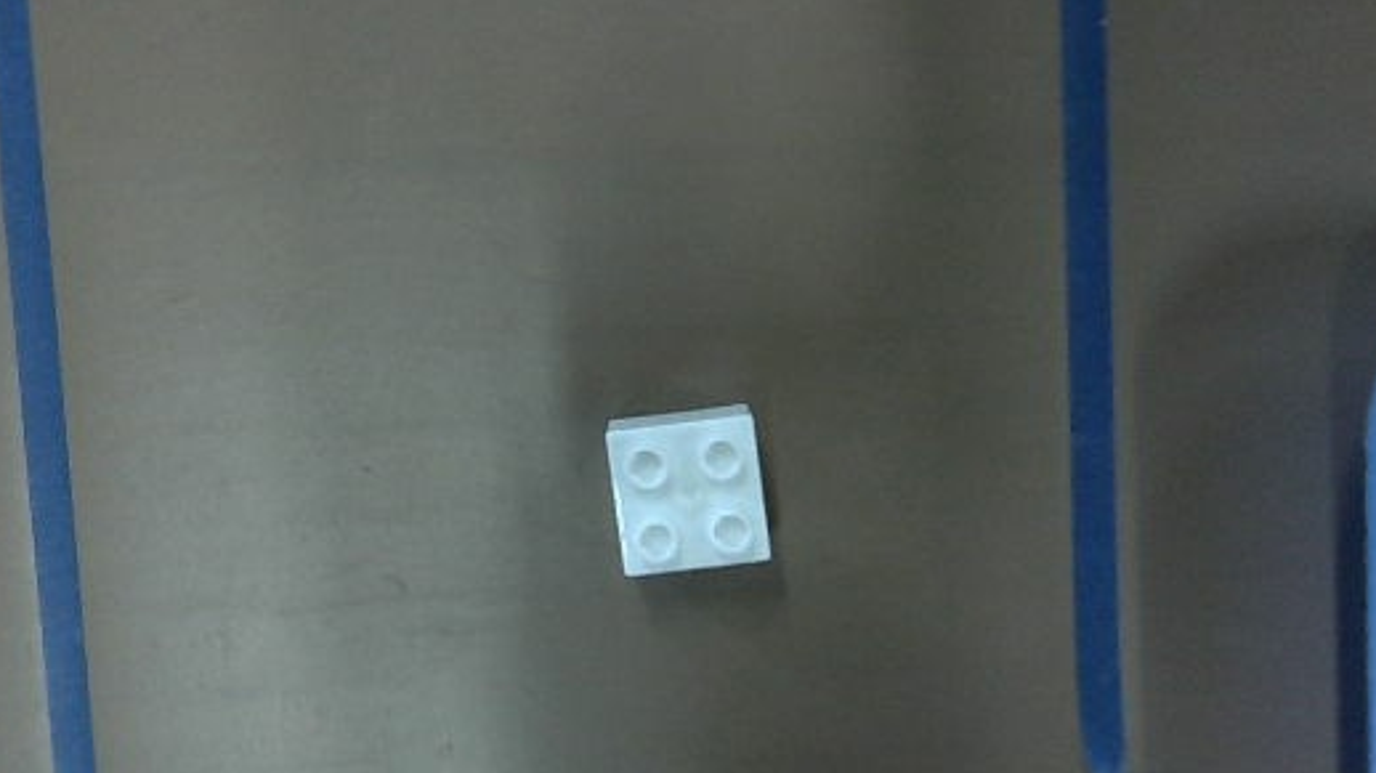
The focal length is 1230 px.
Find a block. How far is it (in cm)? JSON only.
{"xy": [684, 468], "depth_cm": 26.3}
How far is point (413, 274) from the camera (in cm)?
28.0
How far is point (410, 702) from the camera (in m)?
0.29
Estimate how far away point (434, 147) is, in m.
0.28
